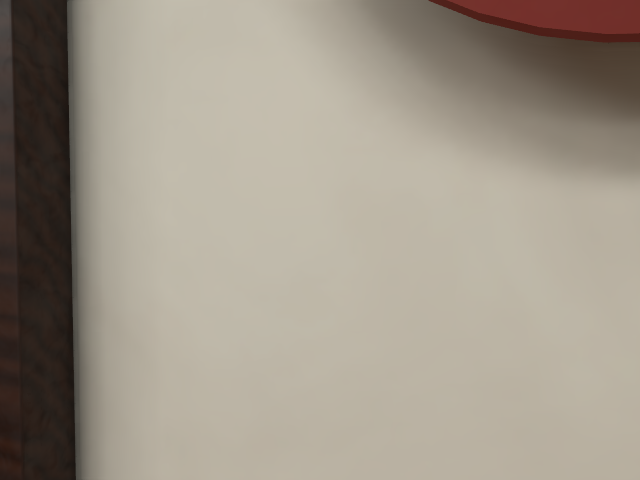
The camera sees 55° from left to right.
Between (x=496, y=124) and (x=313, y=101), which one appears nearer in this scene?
(x=496, y=124)

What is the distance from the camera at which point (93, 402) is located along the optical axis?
79.4cm

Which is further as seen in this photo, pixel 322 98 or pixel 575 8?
pixel 322 98

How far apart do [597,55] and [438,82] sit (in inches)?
5.87

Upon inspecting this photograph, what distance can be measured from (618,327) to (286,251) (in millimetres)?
348

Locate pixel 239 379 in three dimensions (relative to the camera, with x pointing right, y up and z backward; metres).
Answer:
(-0.095, -0.165, -0.720)

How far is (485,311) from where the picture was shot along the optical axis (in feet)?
2.034

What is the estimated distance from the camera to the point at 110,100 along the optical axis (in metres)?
0.761

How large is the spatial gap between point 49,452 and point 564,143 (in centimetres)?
69.7

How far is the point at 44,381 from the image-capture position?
2.457ft

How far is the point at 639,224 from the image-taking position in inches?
22.39

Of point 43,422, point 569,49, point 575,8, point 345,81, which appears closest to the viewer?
point 575,8

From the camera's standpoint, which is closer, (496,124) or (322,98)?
(496,124)

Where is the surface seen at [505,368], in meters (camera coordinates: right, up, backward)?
(0.188, -0.130, -0.616)

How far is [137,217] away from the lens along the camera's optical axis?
29.77 inches

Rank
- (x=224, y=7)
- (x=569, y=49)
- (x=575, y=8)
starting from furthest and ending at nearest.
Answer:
(x=224, y=7) → (x=569, y=49) → (x=575, y=8)

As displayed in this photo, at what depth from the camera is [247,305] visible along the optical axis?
71.1 cm

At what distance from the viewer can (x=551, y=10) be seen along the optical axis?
463mm

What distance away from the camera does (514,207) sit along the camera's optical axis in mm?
605

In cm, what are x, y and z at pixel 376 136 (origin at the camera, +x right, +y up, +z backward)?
(6.0, 11.0, -64.9)

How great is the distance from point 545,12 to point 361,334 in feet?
1.197

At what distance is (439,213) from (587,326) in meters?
0.179

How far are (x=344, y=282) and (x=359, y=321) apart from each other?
0.046 m
